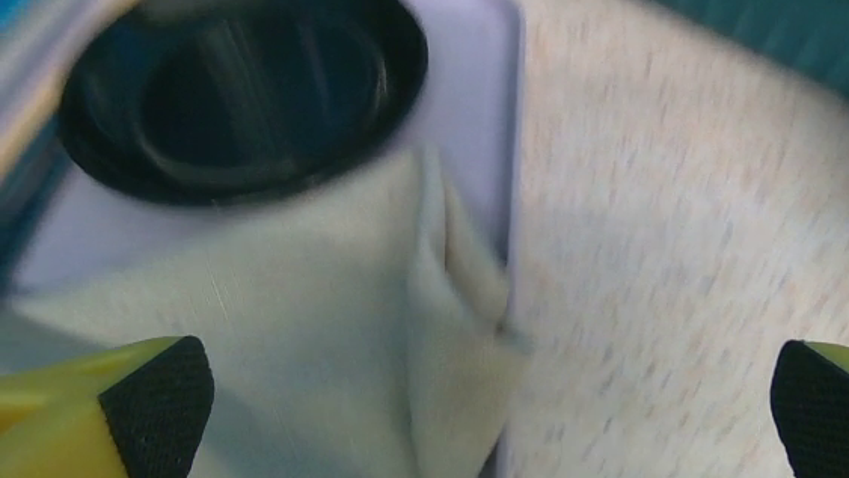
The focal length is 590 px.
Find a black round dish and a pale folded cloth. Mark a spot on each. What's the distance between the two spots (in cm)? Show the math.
Black round dish: pixel (242, 83), depth ≈ 25.4 cm
Pale folded cloth: pixel (302, 309), depth ≈ 18.2 cm
Offset in the image plane ≈ 9.3 cm
Depth offset = 25.4 − 18.2 = 7.2 cm
Distance = √(offset in the image plane² + depth offset²) = √(9.3² + 7.2²) = 11.8 cm
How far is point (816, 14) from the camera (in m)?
0.254
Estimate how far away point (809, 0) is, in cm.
25.3
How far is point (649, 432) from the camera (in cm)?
18.2
